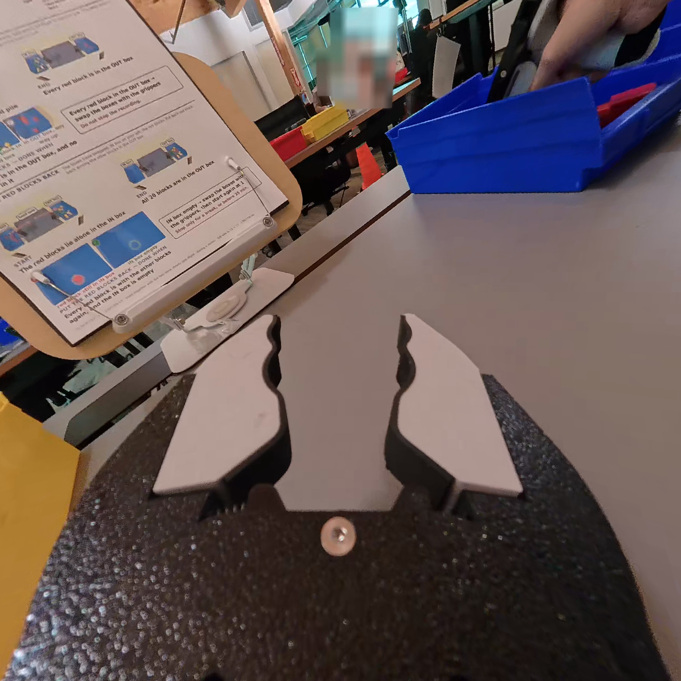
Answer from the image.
(1) the surface at 219,383 further than 6.5 centimeters from cam
Yes or no?
Solution: Yes
(2) I need the depth offset of the surface at 198,87 relative to the surface at 158,420, please. (Unit: cm) No need to be exact. Answer in a sentence.
Solution: The distance from the camera to the surface at 198,87 minus the distance to the surface at 158,420 comes out to 27 centimeters.
(3) Please give distance of the surface at 281,179 from the surface at 176,100. (Unit: cm) No need to be exact. Answer in a sentence.
Solution: distance from the surface at 281,179 to the surface at 176,100 is roughly 14 centimeters
(4) what is distance of the surface at 176,100 to the camera
(Unit: cm) No need to be exact. Answer in a sentence.
Solution: From the viewpoint of this photo, the surface at 176,100 is 33 centimeters away.
(5) I want to know how far the surface at 158,420 is from the surface at 338,268. (Unit: cm) No need to be exact. Answer in a sentence.
Solution: Measured in 3D, the distance from the surface at 158,420 to the surface at 338,268 is 37 centimeters.
